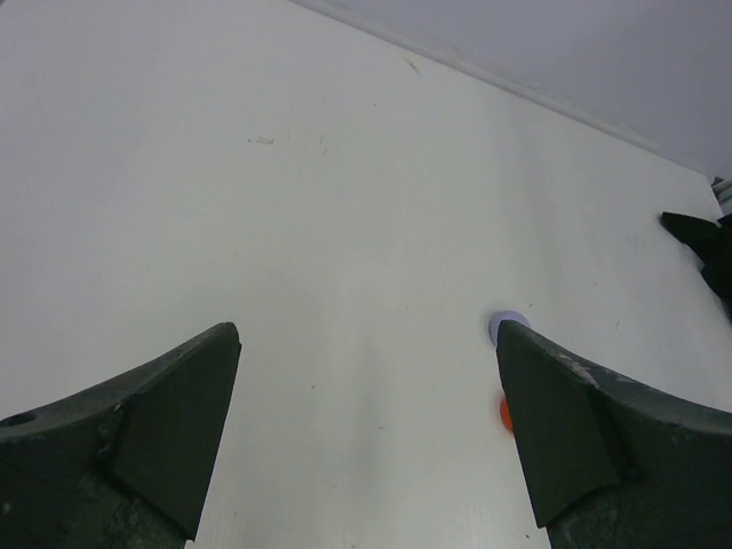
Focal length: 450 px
Depth check: is pixel column 414, row 462 in front of pixel column 507, row 128 from the camera's point of view? Reply YES or NO. Answer: YES
What's the camera's distance to pixel column 79, row 496? Give it in centimeters. Answer: 6.8 centimetres
Work out how far pixel column 79, row 496 is from pixel column 185, row 239. Give it in centimeters. Answer: 34.9 centimetres
quick check: pixel column 475, row 104 or pixel column 144, row 108 closer to cam? Answer: Pixel column 144, row 108
I want to know how far pixel column 349, row 327 is from the camera. Give it in centimeters. Answer: 41.3 centimetres
